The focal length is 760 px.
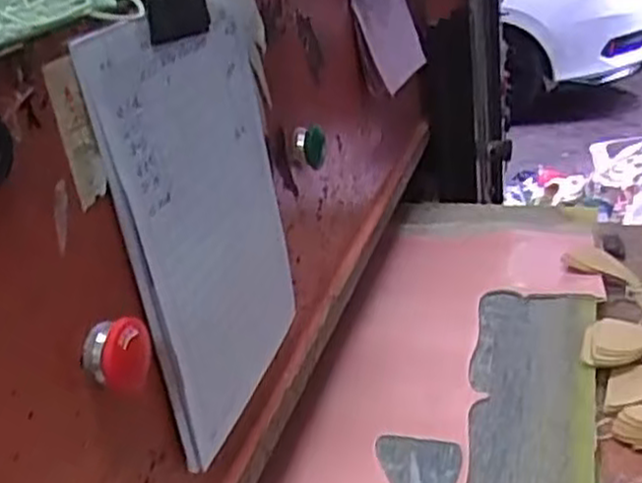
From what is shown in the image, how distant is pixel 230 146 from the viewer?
0.521 meters

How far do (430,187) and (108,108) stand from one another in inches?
38.58

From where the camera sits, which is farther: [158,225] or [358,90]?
[358,90]

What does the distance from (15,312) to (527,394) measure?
1.740 ft

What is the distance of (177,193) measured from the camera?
1.479 feet

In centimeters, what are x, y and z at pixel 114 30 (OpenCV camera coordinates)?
(-10.5, -10.7, 38.6)

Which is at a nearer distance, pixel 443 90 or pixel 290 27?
pixel 290 27

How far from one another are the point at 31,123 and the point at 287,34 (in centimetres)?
34.6

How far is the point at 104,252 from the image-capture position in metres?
0.396

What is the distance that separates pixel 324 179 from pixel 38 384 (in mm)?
425

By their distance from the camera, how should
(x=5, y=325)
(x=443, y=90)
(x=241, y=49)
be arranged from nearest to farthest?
(x=5, y=325) → (x=241, y=49) → (x=443, y=90)

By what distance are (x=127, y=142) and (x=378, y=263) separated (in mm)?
646

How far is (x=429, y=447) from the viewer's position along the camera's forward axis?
2.200 ft

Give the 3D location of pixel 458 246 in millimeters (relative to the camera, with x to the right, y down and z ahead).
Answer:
(186, 7, 1025)

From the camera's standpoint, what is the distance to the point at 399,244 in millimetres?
1042

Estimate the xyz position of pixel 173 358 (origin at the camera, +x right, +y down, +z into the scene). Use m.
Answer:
(-0.086, 0.068, 0.442)

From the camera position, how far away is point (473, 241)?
1027 millimetres

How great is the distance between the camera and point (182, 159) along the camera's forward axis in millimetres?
454

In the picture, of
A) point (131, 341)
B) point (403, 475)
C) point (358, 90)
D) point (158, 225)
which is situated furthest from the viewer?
point (358, 90)

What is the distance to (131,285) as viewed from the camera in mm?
413

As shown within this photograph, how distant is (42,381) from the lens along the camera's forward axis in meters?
0.352

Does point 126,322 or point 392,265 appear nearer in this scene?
point 126,322

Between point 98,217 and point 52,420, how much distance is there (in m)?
0.103
